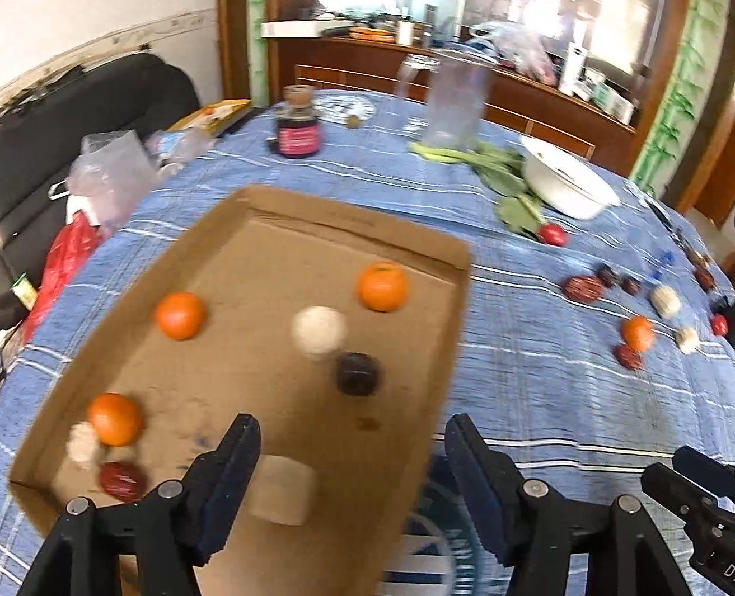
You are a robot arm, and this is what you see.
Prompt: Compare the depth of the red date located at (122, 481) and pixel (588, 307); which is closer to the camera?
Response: The red date located at (122, 481).

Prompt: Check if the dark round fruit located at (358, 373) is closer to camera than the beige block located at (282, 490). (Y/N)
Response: N.

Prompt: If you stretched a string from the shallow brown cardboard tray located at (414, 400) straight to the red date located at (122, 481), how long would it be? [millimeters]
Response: 178 millimeters.

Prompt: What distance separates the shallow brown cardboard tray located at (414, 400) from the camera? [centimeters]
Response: 20 centimeters.

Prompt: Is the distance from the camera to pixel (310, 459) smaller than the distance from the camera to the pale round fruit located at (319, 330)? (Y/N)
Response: Y.

